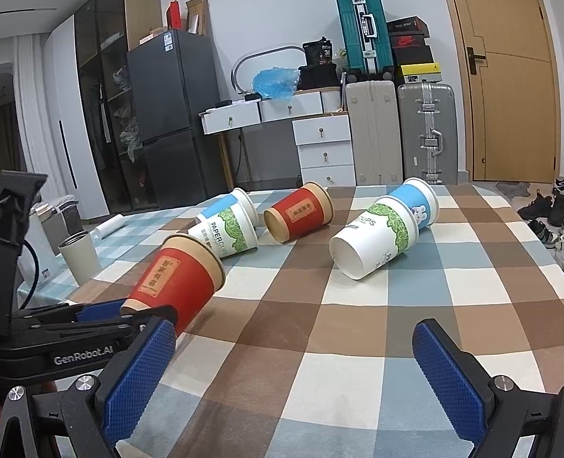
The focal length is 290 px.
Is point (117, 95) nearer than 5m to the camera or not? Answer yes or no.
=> yes
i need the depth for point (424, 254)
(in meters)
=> around 0.34m
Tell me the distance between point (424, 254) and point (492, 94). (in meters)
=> around 2.35m
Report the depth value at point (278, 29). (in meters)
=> around 1.98m
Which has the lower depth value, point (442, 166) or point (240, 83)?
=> point (442, 166)
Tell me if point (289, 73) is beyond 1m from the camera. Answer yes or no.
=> yes
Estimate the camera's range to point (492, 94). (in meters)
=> around 1.69m
